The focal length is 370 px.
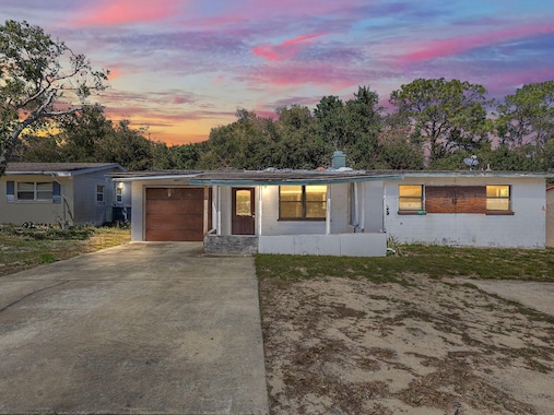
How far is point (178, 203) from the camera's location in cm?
1566

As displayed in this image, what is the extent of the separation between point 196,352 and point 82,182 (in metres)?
19.9

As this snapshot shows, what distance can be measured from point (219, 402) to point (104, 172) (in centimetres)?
2317

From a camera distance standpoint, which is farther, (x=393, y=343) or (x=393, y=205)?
(x=393, y=205)

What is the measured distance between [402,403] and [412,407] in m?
0.09

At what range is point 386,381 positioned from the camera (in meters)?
3.90

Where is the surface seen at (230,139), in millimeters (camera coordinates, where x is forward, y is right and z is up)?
(43778, -5628, 8099)

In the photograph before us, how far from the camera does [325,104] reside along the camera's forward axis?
41.0 m

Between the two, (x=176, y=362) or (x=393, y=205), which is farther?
(x=393, y=205)

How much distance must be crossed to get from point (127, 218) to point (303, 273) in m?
18.0

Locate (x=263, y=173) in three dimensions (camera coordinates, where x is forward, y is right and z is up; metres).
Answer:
(15.27, -0.56, 1.41)

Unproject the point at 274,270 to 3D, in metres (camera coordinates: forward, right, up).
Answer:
(9.80, -0.07, -1.65)

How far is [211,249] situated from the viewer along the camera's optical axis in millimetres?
12323

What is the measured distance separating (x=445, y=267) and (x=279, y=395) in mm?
8842

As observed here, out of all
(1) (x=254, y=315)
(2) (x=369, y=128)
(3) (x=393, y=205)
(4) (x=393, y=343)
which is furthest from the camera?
(2) (x=369, y=128)

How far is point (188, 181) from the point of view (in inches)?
549

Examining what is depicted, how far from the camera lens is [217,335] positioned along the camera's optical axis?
5.10 m

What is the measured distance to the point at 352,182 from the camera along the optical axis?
1371cm

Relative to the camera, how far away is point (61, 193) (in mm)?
20372

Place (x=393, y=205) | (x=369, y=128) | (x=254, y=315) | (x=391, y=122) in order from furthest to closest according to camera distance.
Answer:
(x=391, y=122) > (x=369, y=128) > (x=393, y=205) > (x=254, y=315)

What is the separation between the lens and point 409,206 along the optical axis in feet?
54.3

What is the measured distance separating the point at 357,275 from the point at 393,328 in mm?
3860

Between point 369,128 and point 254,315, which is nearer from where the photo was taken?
point 254,315
